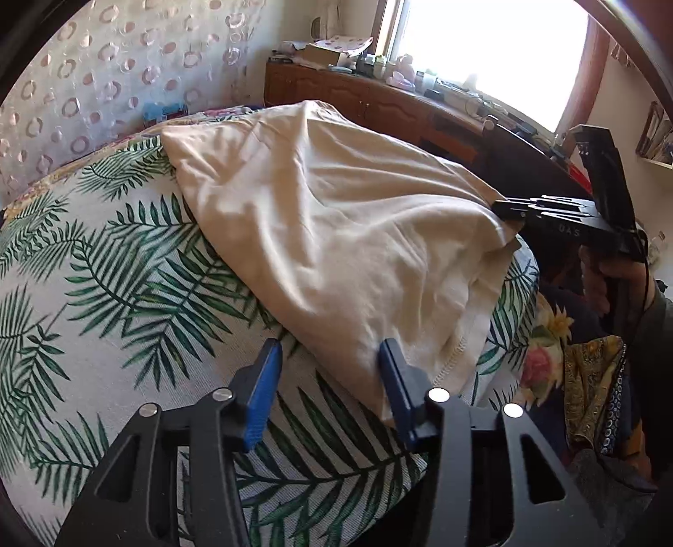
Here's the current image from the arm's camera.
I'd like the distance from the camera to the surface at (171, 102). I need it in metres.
1.255 metres
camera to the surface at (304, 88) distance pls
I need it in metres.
1.433 metres
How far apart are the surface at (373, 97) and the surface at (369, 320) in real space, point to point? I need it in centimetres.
147.7 centimetres
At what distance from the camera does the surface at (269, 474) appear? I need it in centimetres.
9.6 centimetres
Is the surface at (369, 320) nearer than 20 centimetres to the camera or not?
Yes
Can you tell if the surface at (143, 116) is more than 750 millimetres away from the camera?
Yes
